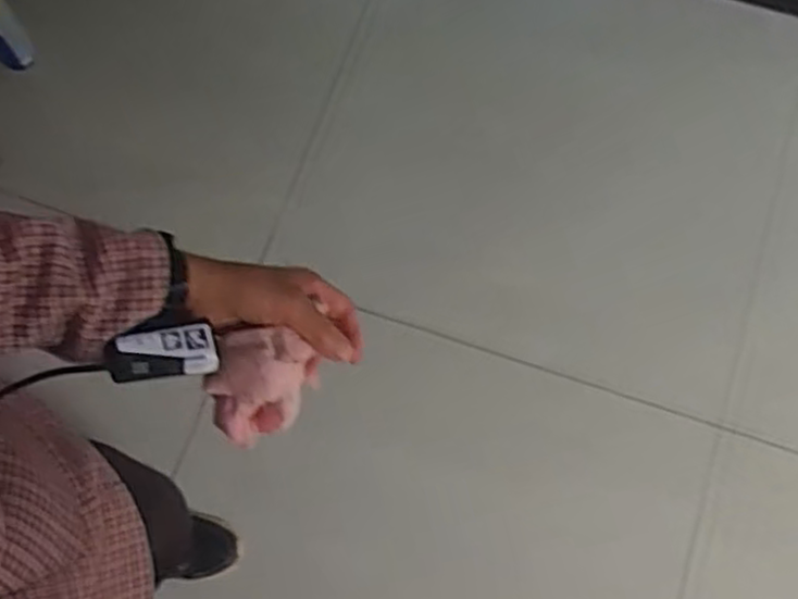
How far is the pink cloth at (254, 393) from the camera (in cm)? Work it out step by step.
Edges: (250, 327), (250, 445)
Physical size: about 8.6 cm
Size in pixels = 445 - 327 = 118 px
Focal length: about 820 px
Distance = focal length * physical size / size in pixels = 820 * 8.6 / 118 = 59.8 cm
